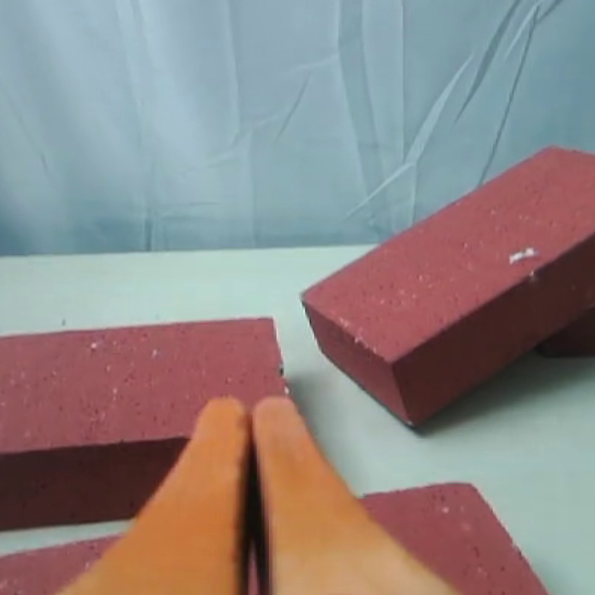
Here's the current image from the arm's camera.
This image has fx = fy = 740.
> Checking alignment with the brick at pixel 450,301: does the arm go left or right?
I'd say right.
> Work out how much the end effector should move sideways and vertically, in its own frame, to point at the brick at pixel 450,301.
It's 4.9 in right and 4.4 in down in the gripper's frame.
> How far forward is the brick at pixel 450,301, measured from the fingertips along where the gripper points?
Close to 12.5 in.
